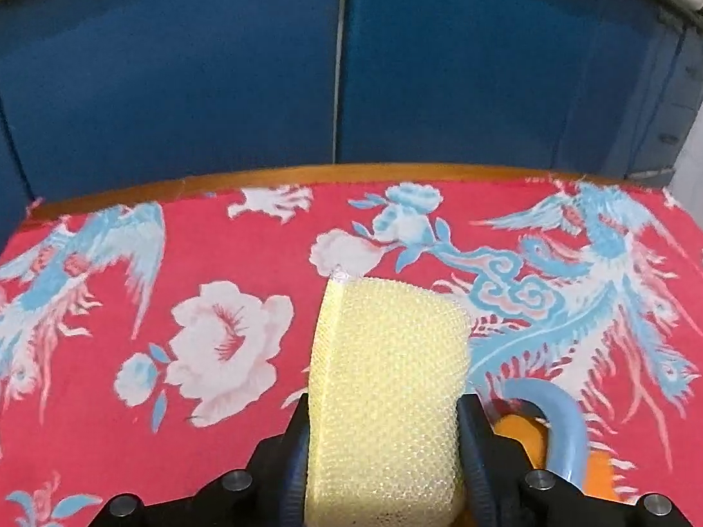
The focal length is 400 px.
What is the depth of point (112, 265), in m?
0.183
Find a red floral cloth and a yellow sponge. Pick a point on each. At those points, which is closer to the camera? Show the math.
Red floral cloth: at (131, 348), depth ~ 15.2 cm
Yellow sponge: at (389, 368), depth ~ 11.6 cm
Comparison: 11.6 < 15.2
Closer: yellow sponge
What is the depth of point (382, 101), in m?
0.458
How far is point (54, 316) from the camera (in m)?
0.156
